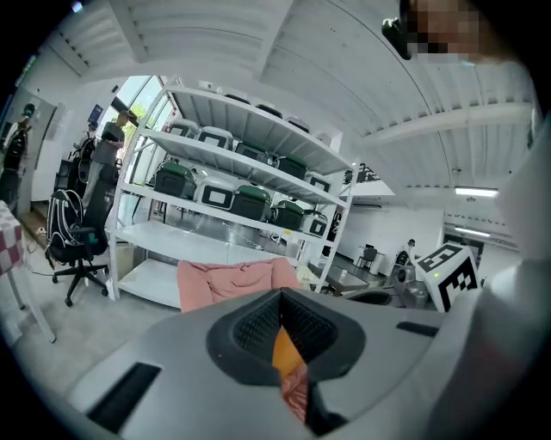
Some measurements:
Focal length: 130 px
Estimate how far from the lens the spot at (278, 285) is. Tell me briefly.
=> It's 67.6 centimetres away.
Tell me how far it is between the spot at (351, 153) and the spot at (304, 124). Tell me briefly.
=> I get 124.4 centimetres.
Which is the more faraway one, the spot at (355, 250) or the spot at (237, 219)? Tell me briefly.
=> The spot at (355, 250) lies farther out.
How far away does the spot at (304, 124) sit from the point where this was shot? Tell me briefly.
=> About 111.4 centimetres.
